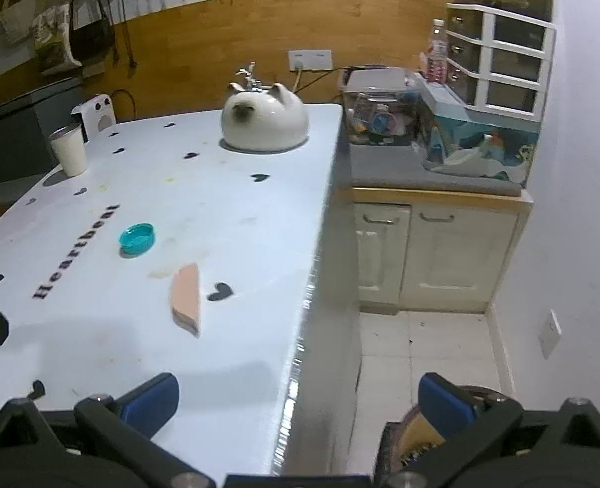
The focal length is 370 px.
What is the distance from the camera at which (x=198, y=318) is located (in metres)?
0.337

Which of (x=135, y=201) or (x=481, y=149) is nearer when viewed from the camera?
(x=135, y=201)

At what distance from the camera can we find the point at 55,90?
1282 millimetres

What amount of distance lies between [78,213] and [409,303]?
1075 millimetres

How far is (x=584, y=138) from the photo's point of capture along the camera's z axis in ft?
2.058

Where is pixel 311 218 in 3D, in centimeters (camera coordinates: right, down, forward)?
(1.4, -3.3, 47.2)

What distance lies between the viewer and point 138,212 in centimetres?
53.1

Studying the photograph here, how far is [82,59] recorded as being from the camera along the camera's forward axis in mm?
1351

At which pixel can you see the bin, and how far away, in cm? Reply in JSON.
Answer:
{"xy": [412, 429], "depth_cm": 50.3}

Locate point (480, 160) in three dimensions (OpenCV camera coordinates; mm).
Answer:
(506, -245, 945)

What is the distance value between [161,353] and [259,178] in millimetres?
337

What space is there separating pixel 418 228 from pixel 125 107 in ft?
4.613

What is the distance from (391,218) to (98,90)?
1.473 m

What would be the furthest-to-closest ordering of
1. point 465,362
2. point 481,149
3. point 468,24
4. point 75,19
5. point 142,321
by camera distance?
point 75,19
point 465,362
point 481,149
point 468,24
point 142,321

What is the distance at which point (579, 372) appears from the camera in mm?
598

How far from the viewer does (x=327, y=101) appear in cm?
140.7

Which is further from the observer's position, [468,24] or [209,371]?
[468,24]

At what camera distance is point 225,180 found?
581 mm
